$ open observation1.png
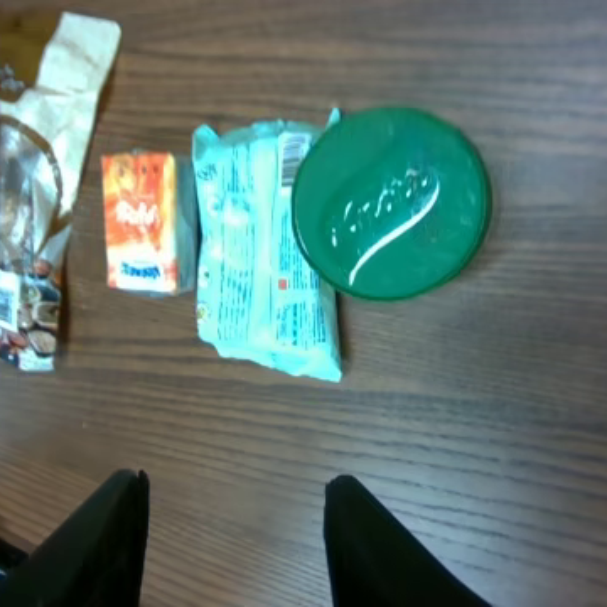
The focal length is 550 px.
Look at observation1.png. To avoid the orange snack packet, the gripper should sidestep right.
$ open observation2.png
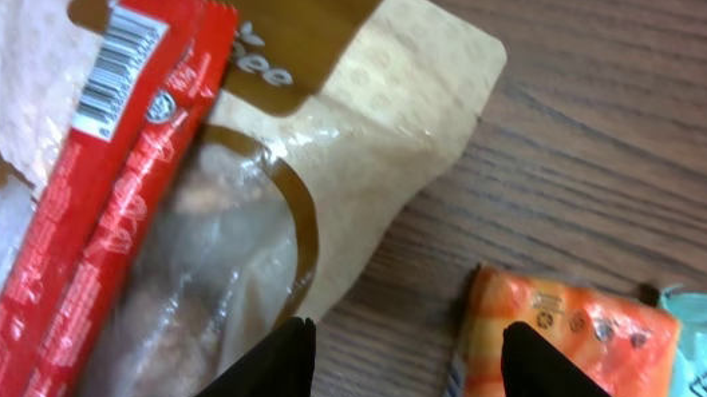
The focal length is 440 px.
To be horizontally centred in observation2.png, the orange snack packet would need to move left.
